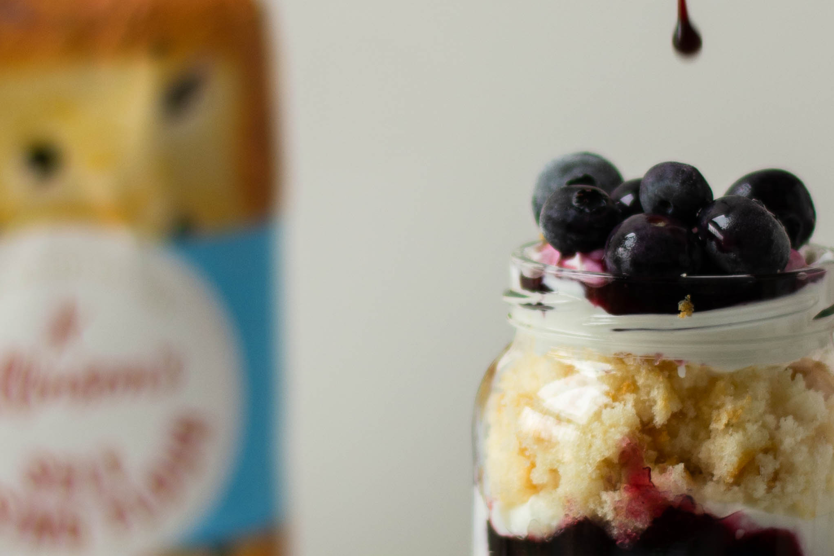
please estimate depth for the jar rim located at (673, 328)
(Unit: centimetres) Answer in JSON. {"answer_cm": 25}
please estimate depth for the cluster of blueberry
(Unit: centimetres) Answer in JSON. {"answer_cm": 26}
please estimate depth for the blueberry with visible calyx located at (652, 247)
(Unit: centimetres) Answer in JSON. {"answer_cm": 25}
